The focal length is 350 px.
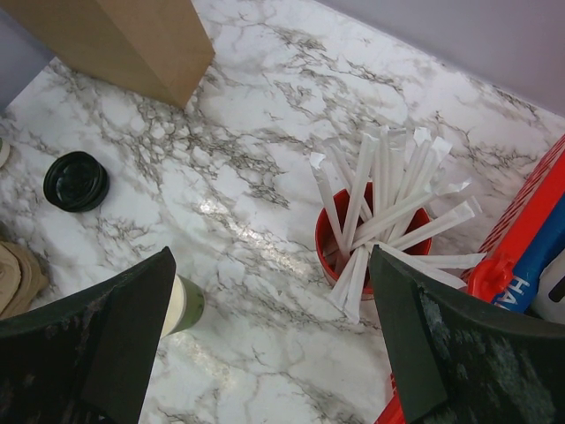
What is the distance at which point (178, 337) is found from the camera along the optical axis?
0.470m

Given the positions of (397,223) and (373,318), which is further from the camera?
(373,318)

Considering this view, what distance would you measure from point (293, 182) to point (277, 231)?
0.078 metres

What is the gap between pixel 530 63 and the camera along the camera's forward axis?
0.454 meters

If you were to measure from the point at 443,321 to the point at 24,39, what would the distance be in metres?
0.817

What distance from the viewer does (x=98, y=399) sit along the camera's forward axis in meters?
0.089

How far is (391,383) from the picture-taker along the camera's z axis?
41.9 centimetres

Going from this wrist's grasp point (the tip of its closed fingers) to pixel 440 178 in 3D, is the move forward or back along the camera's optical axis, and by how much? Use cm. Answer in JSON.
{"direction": "forward", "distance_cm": 11.8}

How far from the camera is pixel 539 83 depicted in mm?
469

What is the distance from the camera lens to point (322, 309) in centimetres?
45.5

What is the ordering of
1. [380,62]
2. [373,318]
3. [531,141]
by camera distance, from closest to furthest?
[373,318] < [531,141] < [380,62]

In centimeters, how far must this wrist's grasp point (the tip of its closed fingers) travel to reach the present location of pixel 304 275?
33.0

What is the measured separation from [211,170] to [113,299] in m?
0.453

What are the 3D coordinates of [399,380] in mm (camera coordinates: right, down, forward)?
(38, 55, 114)

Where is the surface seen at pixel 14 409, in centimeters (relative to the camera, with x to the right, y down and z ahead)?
(-5.1, 3.7, 6.4)

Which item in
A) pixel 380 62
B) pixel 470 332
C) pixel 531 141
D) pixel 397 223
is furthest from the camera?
pixel 380 62

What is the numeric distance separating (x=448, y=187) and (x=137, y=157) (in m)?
0.473

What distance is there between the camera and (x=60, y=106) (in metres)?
0.614

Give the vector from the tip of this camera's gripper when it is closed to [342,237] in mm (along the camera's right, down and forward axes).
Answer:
(67, 5, 213)

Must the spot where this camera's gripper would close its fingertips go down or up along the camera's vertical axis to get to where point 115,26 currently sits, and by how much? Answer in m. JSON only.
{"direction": "up", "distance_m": 0.238}

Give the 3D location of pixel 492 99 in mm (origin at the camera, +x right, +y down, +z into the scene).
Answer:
(307, -169, 507)

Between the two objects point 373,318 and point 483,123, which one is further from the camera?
point 483,123

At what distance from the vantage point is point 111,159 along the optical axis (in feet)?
1.861

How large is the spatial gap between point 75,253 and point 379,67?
0.556m

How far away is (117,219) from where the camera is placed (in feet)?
1.753

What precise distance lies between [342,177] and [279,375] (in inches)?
10.70

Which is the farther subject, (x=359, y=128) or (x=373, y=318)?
(x=359, y=128)
